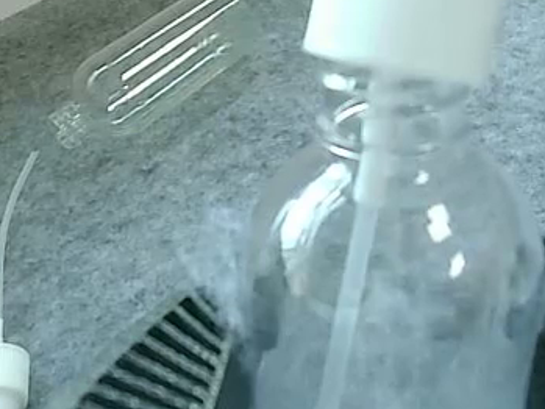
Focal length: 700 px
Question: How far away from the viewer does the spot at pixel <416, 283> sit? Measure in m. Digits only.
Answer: 0.094

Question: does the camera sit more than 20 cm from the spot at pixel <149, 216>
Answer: yes

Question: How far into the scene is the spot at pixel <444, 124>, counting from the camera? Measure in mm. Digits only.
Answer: 86

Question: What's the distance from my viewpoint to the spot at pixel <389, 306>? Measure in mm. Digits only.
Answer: 96

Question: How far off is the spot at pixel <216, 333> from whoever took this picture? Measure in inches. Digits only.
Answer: 4.3

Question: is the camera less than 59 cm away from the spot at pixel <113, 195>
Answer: yes

